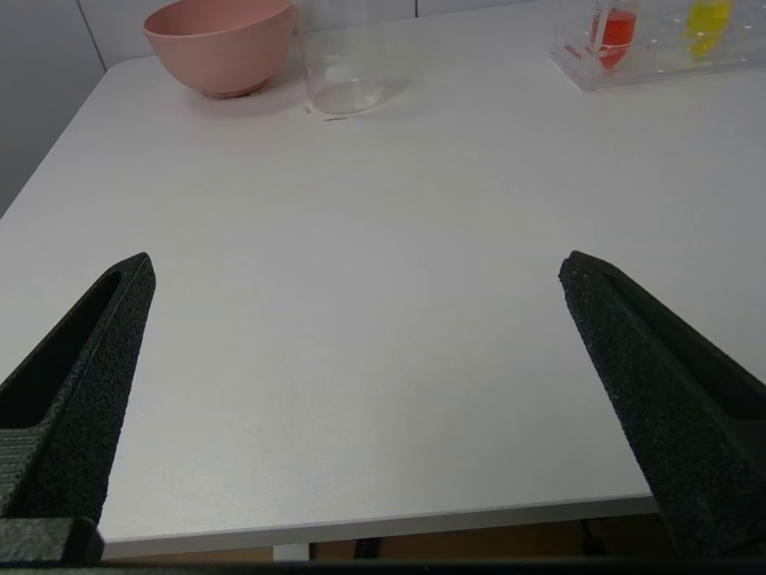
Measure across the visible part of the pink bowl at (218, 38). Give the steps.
Actual size ≈ 12.6 cm
Opposite edges: (152, 48), (289, 48)
Size in pixels = 289 − 152 = 137 px
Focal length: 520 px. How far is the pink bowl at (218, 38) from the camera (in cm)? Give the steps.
Depth = focal length × actual size / size in pixels = 520 × 12.6 / 137 = 47.8 cm
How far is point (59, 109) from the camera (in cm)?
70.8
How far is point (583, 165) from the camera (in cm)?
35.6
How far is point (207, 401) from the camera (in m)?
0.263
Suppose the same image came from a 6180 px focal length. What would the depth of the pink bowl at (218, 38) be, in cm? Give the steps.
Depth = focal length × actual size / size in pixels = 6180 × 12.6 / 137 = 568.4 cm
